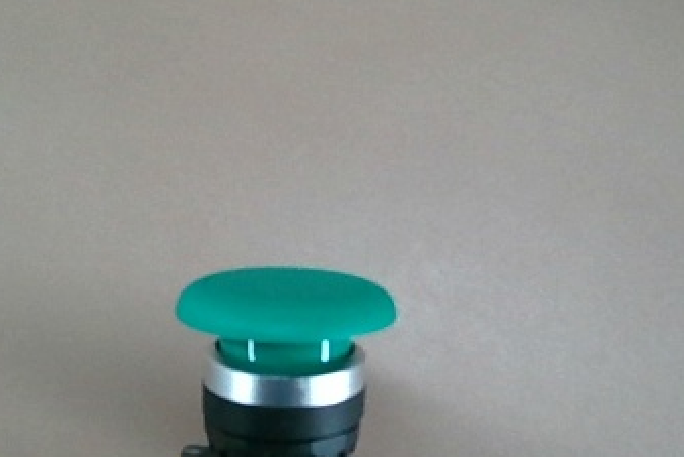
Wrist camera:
The longest measurement of the green-capped dark-bodied button located at [281, 317] is around 4 centimetres.
